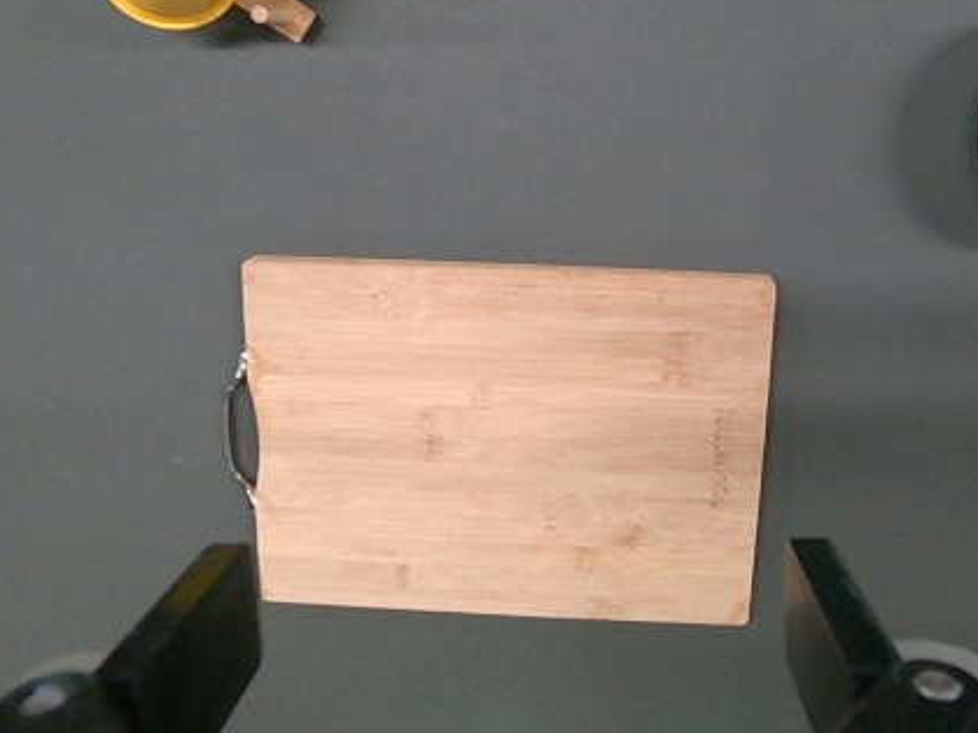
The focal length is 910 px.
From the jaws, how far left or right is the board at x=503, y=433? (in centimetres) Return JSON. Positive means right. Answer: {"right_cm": -4.0}
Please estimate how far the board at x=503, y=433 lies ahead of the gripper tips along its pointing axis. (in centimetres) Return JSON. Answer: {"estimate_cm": 40.7}
